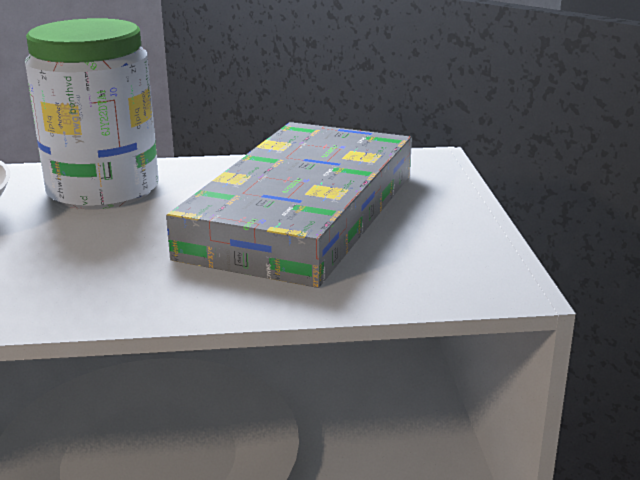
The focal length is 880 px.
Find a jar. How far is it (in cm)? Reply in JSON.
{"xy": [92, 112], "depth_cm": 62.5}
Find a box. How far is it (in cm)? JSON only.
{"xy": [291, 204], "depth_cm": 58.2}
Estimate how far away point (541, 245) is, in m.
0.972
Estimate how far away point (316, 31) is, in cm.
108.9
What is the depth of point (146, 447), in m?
0.711
